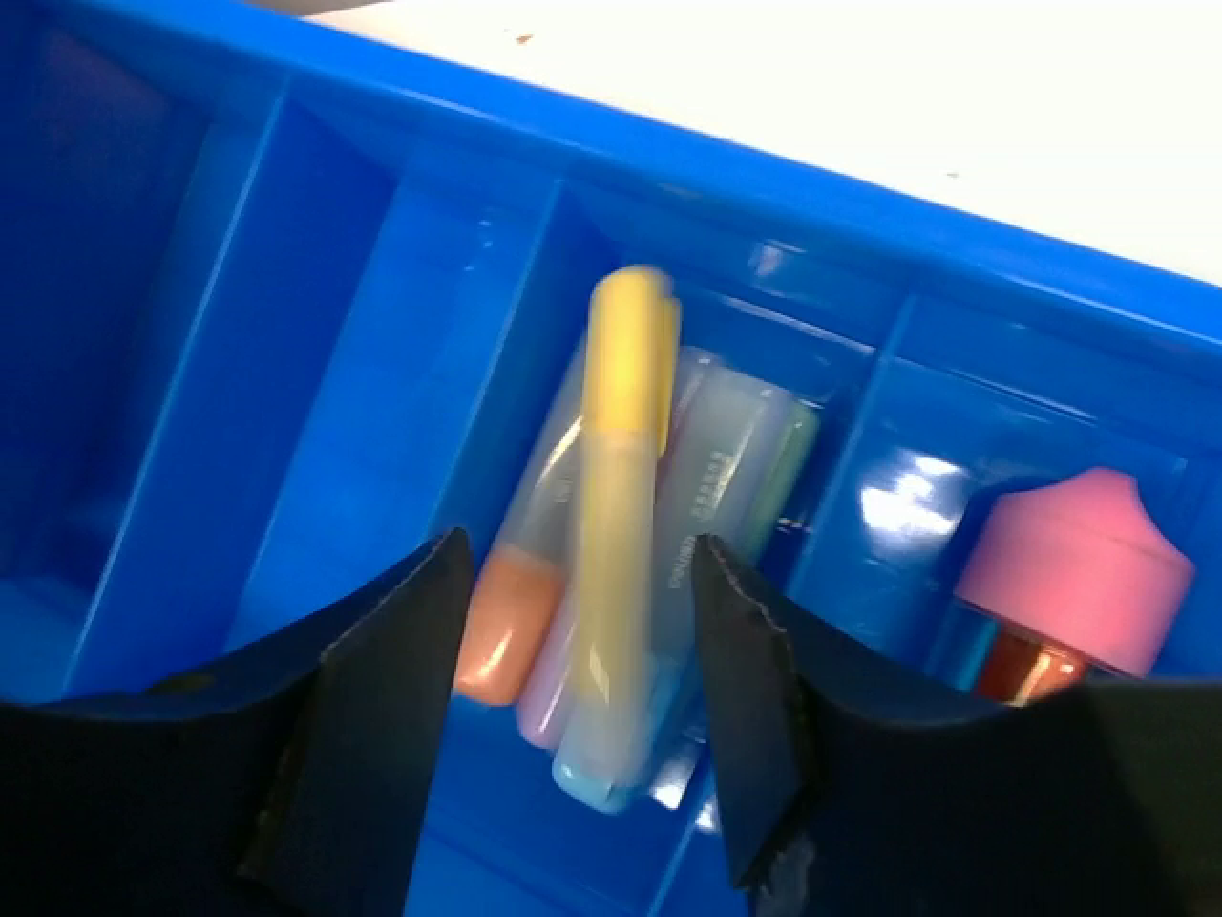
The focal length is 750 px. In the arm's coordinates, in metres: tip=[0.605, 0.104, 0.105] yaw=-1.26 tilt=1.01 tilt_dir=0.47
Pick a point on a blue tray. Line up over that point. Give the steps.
Blue tray: at (302, 253)
Spot straight below the gripper: (627, 552)
Gap right in the picture: about -0.100 m
Gap up in the picture: about 0.088 m
Picture right, in the arm's axes = (cos(yaw), sin(yaw)) = (cos(-1.26), sin(-1.26)) = (0.306, -0.952)
Picture up, in the arm's axes = (-sin(yaw), cos(yaw)) = (0.952, 0.306)
Move = gap right * picture right + gap up * picture up = -0.100 * (0.306, -0.952) + 0.088 * (0.952, 0.306) = (0.053, 0.122) m
New position = tip + move = (0.605, 0.104) + (0.053, 0.122) = (0.658, 0.226) m
Length of the move = sqrt(0.053^2 + 0.122^2) = 0.133 m
Lined up to begin with (within 0.02 m)? 0.133 >= 0.02, so no
